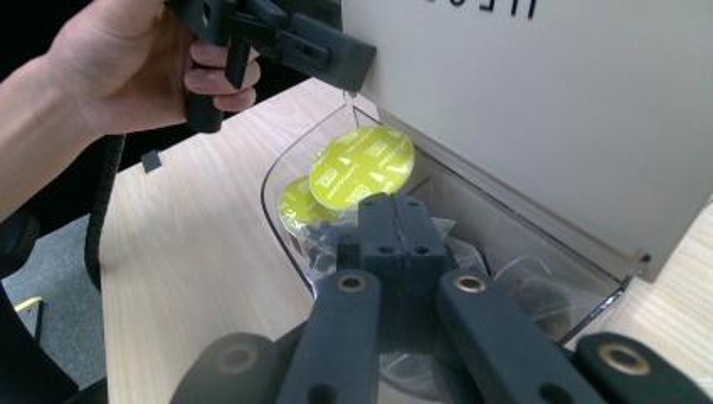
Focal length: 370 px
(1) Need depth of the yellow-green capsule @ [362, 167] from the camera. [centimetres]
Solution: 17.3cm
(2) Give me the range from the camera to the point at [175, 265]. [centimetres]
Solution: 32.6cm
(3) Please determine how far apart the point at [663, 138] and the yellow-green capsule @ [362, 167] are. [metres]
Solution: 0.113m
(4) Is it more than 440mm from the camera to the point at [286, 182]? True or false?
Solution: false
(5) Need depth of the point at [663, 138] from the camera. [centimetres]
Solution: 8.3cm
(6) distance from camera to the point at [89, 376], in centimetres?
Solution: 116.2cm
